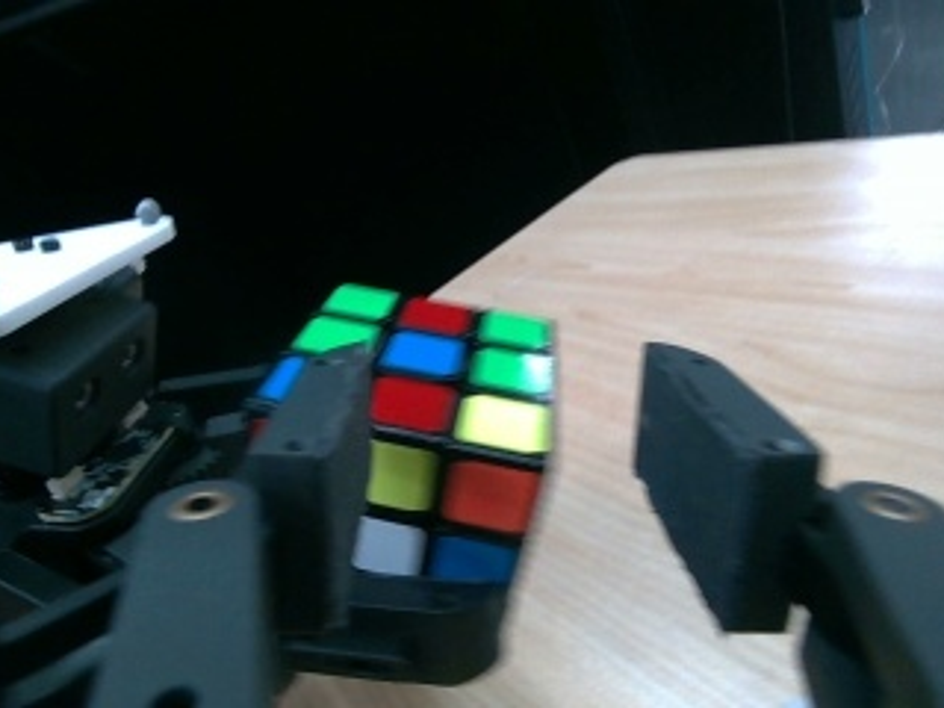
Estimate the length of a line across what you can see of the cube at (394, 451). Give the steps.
Real size: about 6.6 cm
Opposite edges: (373, 573), (423, 295)
Size in pixels = sqrt((423 - 373)^2 + (573 - 295)^2) = 282 px
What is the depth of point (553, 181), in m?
1.384
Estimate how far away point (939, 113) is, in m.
1.525
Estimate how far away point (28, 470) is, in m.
0.146
